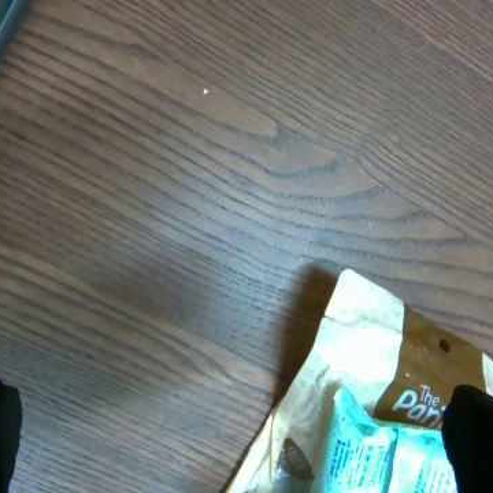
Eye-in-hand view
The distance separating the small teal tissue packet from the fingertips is 5.4 inches.
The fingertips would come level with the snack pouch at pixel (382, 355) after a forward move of 4.0 inches.
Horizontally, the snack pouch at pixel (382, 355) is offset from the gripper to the right.
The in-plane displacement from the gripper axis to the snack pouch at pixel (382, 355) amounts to 3.0 inches to the right and 2.8 inches down.
